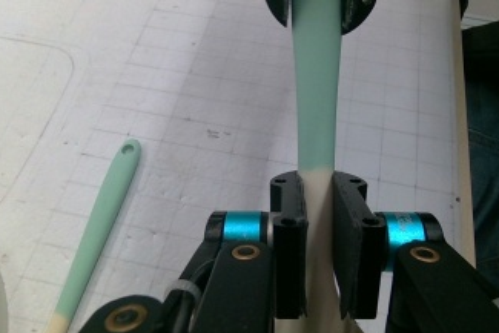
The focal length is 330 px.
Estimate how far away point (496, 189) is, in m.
0.306
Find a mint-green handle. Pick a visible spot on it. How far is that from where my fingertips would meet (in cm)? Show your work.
Where the fingertips would meet: at (313, 202), depth ≈ 11.2 cm
Mint-green handle: at (106, 206), depth ≈ 19.3 cm
Forward = object depth − fingertip depth = 19.3 − 11.2 = 8.1 cm
Right of the fingertips ≈ -11.3 cm
Down from the fingertips ≈ 0.7 cm
Straight-line distance = √(forward² + right² + down²) = √(8.1² + (-11.3)² + 0.7²) = 13.9 cm
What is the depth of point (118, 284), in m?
0.180
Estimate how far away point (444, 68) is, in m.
0.250
